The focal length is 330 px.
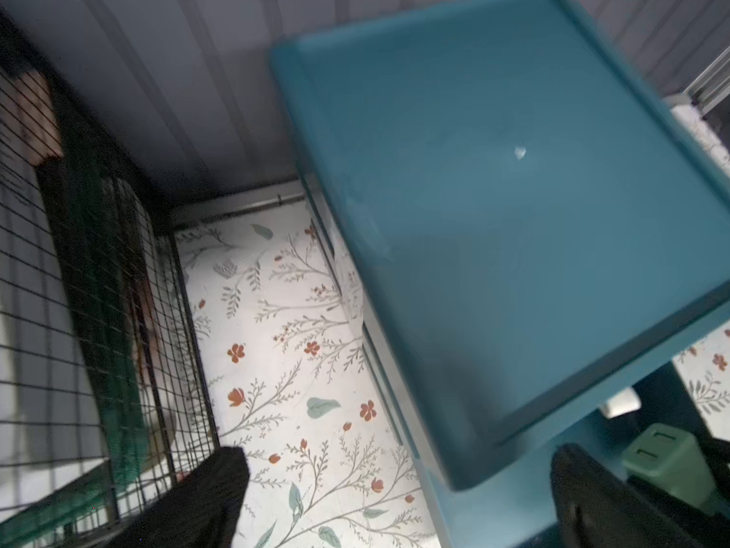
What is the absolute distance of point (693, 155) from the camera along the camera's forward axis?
5.80 inches

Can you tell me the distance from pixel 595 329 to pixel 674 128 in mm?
116

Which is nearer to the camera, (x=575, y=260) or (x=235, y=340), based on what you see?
(x=575, y=260)

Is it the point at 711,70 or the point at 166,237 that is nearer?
the point at 166,237

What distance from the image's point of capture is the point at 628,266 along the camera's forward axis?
0.129 m

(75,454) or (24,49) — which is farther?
(24,49)

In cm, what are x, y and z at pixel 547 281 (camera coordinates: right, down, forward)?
(7.5, 0.3, 12.6)

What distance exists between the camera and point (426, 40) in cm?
17.1

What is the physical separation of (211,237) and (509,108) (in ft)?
1.092

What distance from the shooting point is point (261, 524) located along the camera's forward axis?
0.289 metres

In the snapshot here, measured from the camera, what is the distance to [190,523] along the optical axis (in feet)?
0.248

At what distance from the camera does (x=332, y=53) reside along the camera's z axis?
0.166 m

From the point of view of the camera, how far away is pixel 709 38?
0.407 meters

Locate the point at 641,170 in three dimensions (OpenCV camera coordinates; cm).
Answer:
(13.4, -4.7, 14.6)

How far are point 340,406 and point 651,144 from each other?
29.9cm

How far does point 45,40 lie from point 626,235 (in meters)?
0.384

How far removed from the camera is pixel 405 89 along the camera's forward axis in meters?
0.160

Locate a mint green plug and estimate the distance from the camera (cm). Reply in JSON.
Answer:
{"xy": [668, 454], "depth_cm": 16.8}
